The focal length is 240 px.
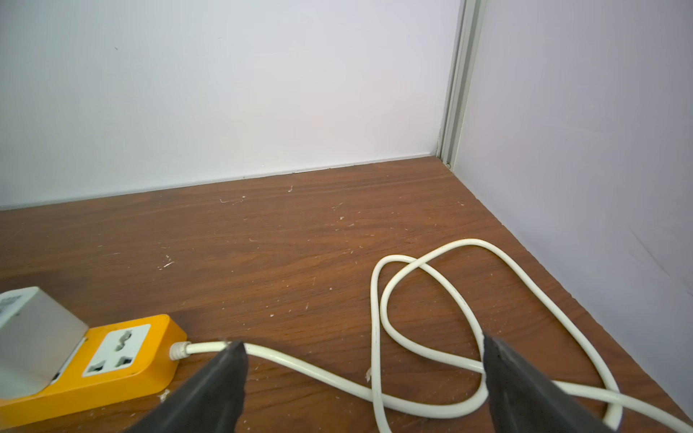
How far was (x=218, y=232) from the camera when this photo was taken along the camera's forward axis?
36.2 centimetres

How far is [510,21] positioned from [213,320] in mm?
516

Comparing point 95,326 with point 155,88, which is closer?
point 95,326

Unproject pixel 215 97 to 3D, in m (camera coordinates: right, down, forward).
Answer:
(-0.240, -0.190, 0.408)

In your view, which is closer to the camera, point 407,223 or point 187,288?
point 187,288

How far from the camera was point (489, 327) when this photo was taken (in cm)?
22.9

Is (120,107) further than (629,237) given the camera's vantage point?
Yes

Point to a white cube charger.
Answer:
(34,337)

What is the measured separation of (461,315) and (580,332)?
0.097 m

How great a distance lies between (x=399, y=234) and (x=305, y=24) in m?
0.331

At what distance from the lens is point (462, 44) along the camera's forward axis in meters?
0.409

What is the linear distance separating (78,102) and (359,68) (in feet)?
1.486

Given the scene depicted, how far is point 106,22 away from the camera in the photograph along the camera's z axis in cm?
33.9

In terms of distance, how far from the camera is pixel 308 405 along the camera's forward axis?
18.9cm

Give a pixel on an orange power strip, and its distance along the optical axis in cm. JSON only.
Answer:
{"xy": [94, 370], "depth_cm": 19.2}

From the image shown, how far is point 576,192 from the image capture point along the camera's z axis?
0.283 meters

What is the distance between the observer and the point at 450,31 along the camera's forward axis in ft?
1.326

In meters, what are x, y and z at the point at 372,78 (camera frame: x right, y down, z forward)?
(0.025, -0.230, 0.429)

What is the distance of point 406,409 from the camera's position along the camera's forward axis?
17.9 centimetres
